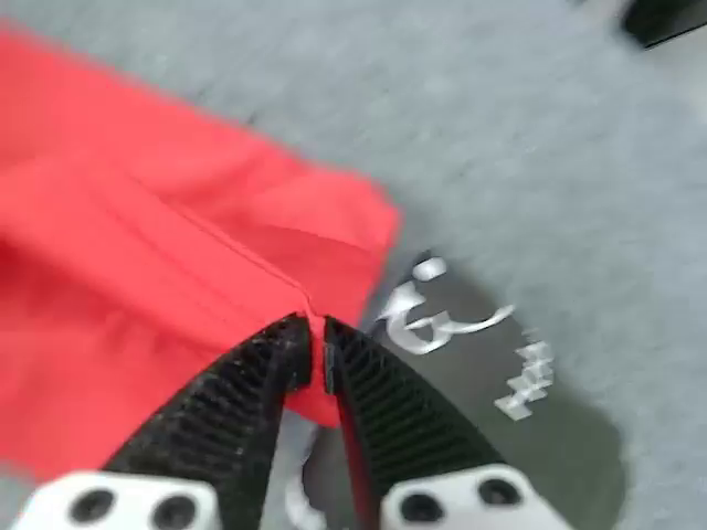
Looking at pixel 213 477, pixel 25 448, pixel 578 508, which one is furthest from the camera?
pixel 578 508

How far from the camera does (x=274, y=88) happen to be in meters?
0.275

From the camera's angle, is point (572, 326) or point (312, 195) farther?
point (572, 326)

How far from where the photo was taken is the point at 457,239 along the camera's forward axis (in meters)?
0.304

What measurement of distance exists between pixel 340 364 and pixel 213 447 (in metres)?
0.034

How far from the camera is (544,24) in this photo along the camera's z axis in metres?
0.308

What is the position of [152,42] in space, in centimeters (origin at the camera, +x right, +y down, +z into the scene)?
(-10.0, -11.2, 26.0)

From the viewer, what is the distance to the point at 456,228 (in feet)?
0.996

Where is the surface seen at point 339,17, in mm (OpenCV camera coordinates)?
(-4, -136, 282)

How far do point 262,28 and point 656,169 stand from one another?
10.34 inches

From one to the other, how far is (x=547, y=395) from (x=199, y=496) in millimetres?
240

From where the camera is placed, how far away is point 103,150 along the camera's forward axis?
23.9cm

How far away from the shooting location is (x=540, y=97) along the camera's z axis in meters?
0.310

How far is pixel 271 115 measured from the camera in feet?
0.901

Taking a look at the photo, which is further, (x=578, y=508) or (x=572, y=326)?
(x=572, y=326)

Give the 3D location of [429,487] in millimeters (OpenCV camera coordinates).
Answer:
(12, 34, 75)

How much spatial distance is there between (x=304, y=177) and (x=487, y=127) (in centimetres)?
12.3

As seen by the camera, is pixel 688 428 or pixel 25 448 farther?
pixel 688 428

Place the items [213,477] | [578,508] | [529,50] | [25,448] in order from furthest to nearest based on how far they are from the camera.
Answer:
[529,50] → [578,508] → [25,448] → [213,477]

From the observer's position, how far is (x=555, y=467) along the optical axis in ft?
0.865

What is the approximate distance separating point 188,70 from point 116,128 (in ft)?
0.164

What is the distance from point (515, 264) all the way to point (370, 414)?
0.240 m

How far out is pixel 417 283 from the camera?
27.3 centimetres
